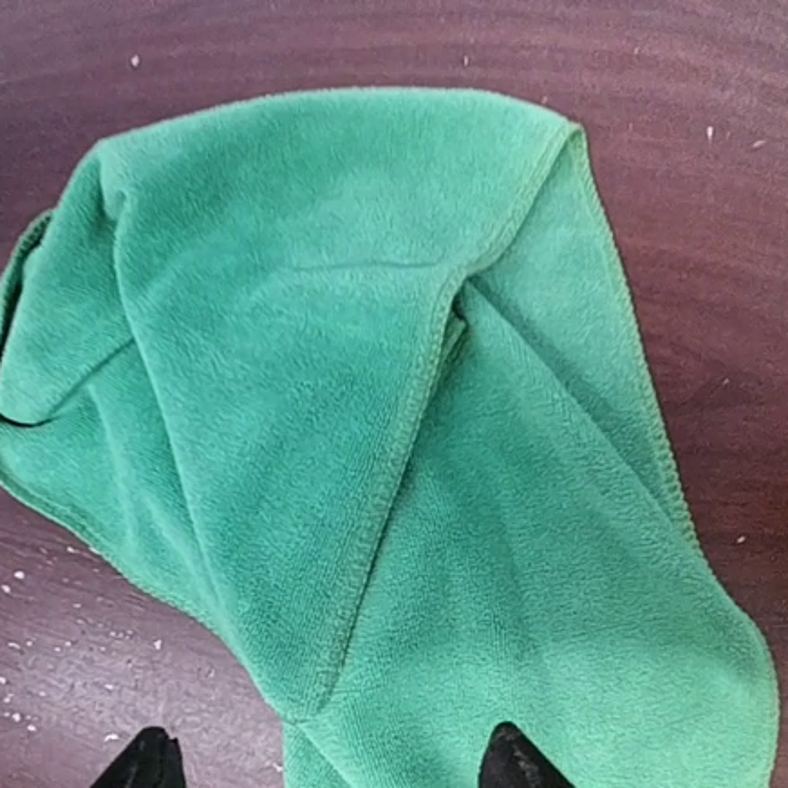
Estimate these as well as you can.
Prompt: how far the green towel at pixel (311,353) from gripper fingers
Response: 4.8in

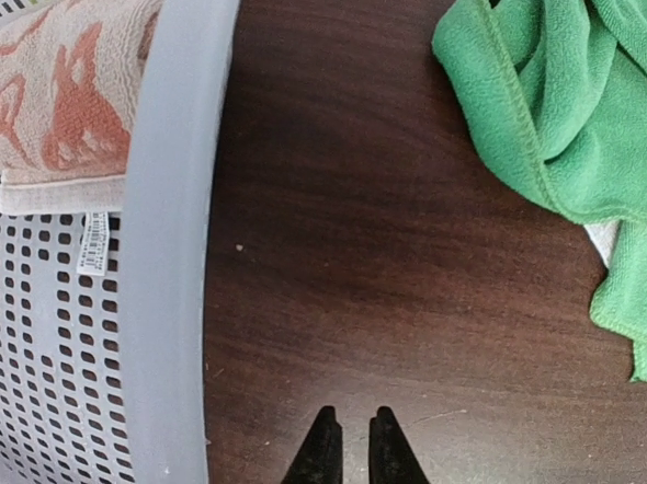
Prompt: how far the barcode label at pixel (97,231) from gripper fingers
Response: 5.5in

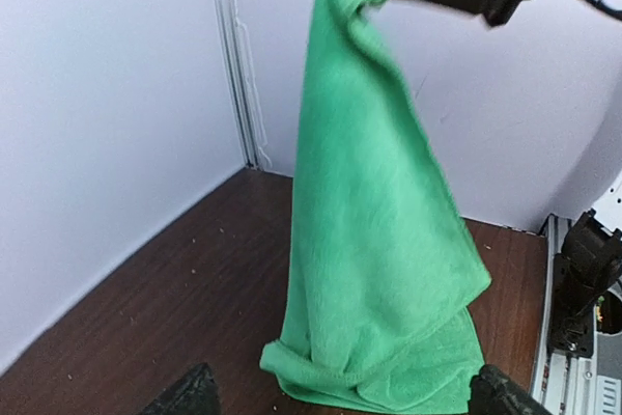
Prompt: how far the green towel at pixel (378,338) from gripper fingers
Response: 7.2in

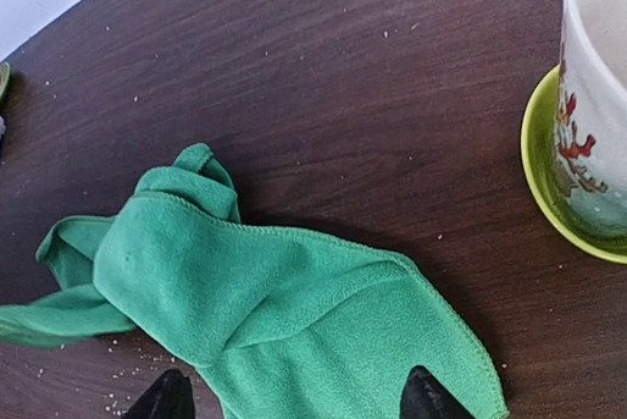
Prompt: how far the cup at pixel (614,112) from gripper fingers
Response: 4.5in

